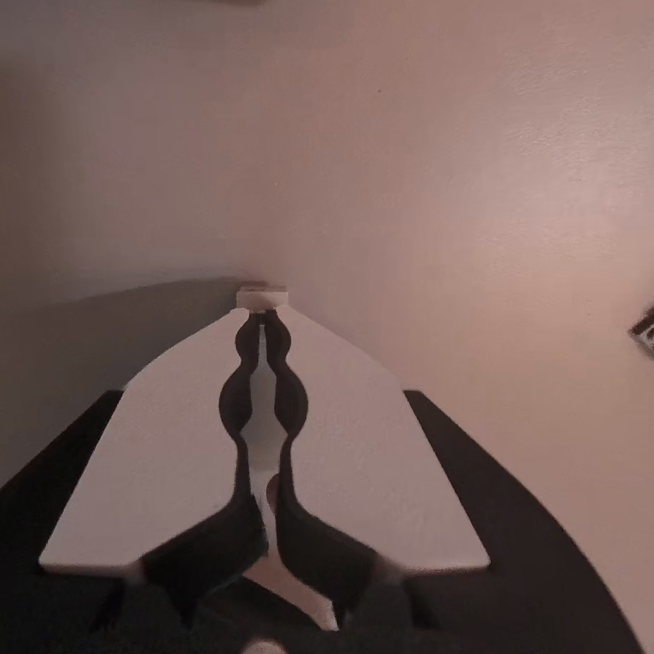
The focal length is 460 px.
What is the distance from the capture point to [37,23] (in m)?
0.128

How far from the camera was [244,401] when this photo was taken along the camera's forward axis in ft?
0.330

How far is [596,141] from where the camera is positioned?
0.491ft

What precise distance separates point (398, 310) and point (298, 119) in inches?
2.69

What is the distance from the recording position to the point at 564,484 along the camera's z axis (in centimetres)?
18.6

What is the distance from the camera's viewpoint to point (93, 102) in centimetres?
13.6

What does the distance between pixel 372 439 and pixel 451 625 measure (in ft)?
0.105

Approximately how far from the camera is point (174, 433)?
81mm

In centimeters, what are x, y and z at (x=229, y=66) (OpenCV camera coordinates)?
(-3.0, -7.6, 13.6)

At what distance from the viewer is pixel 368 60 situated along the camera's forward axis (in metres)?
0.139

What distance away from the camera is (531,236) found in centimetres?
15.7

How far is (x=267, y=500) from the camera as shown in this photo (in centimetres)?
18.3

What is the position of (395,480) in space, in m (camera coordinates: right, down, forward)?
(0.010, 0.026, 0.077)

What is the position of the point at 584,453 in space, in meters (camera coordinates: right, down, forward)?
(0.092, 0.047, 0.182)
